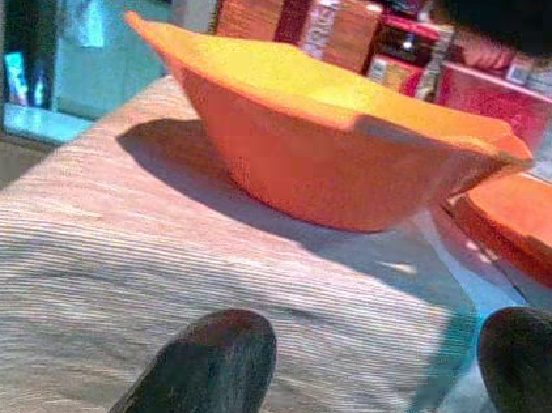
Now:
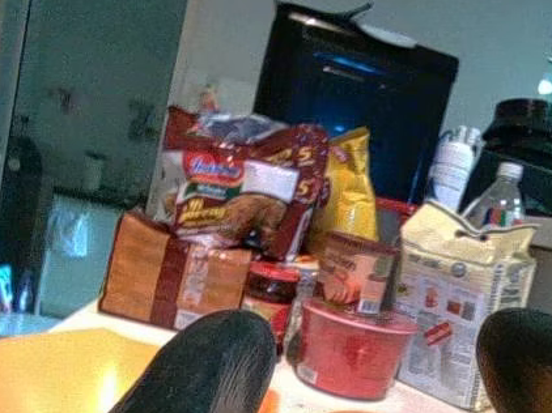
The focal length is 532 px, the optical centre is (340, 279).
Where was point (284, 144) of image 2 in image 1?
out of view
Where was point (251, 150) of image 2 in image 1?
out of view
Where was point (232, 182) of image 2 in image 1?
out of view
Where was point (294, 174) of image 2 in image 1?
out of view
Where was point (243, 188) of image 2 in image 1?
out of view
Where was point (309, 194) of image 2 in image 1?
out of view
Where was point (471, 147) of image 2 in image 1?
out of view
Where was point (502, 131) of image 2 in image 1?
out of view
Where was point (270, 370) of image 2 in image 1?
on the gripper
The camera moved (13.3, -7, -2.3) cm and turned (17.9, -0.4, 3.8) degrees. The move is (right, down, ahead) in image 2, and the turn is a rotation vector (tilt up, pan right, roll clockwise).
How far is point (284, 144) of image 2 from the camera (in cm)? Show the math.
Same point in image 1: out of view, so can't triangulate
Depth ≈ 61.3 cm
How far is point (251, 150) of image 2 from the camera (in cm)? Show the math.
Same point in image 1: out of view, so can't triangulate
Depth ≈ 60.6 cm
